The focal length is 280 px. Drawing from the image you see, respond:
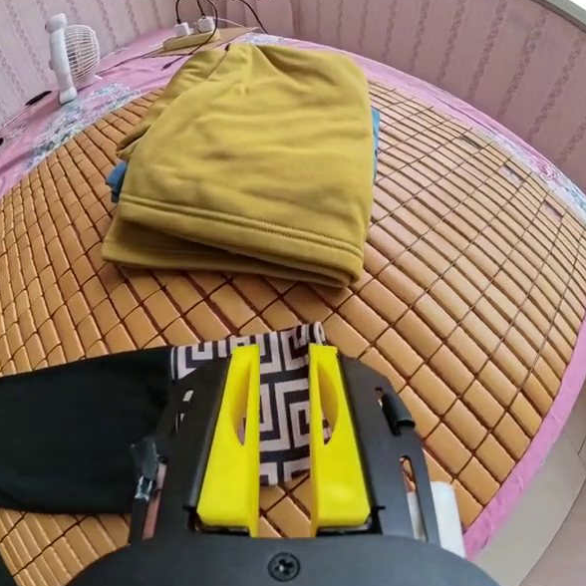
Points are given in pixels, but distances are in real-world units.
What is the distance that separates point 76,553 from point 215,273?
0.992 ft

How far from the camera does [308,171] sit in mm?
259

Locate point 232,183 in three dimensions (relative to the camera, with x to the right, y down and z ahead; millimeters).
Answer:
(-54, -101, 246)

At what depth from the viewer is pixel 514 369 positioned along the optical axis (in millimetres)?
209

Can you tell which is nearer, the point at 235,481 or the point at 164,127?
the point at 235,481

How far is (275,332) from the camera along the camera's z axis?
0.726 ft

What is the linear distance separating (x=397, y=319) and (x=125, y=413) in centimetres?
24.6

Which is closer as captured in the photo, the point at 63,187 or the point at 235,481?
the point at 235,481

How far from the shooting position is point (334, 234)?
0.805 feet

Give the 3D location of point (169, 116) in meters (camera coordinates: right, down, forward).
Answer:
(-0.127, -0.195, 0.254)

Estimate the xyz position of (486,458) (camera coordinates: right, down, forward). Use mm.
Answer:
(166, 130, 172)

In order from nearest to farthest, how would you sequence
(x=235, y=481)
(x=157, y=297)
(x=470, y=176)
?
1. (x=235, y=481)
2. (x=157, y=297)
3. (x=470, y=176)

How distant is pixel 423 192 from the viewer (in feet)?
1.026

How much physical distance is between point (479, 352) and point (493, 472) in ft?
0.354

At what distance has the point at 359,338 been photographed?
0.738 feet

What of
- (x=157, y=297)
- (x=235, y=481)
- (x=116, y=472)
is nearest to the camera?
(x=235, y=481)

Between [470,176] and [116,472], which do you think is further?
[470,176]

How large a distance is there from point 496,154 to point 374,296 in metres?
0.395

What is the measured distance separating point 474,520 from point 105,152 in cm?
66.7

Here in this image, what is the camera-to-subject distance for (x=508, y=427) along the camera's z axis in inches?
7.23

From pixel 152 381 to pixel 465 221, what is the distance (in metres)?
0.367

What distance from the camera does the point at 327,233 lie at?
9.64 inches

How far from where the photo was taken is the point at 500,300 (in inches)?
9.60
